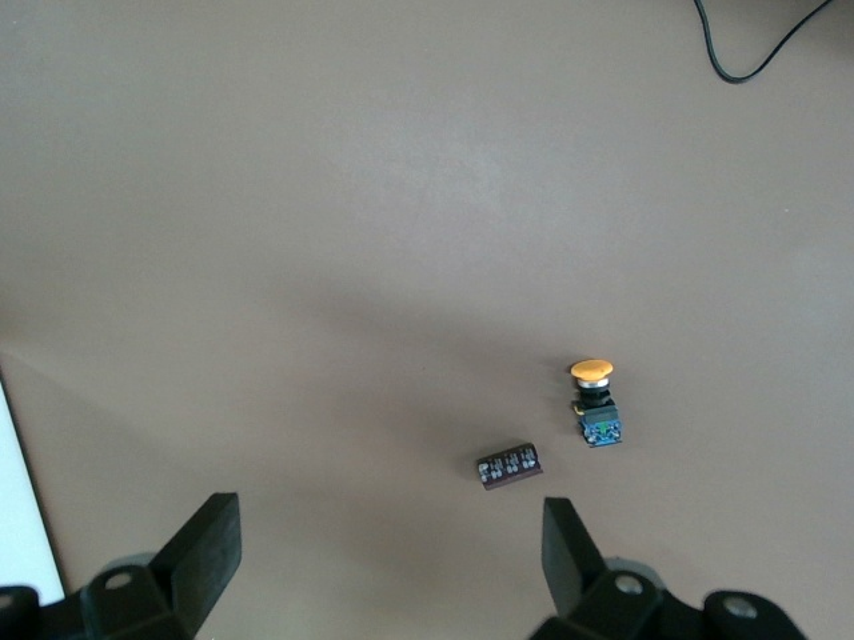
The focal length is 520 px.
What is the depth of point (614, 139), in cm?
48.5
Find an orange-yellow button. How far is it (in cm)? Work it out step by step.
Position in the image: (589, 370)
Edges: (570, 371), (611, 371)
Span in the image = 611 - 570 = 41 px
Actual span ≈ 3.8 cm
Depth = focal length * actual span / span in the image = 520 * 3.8 / 41 = 48.2 cm
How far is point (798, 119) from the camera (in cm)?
47.2
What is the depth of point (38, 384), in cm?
55.8
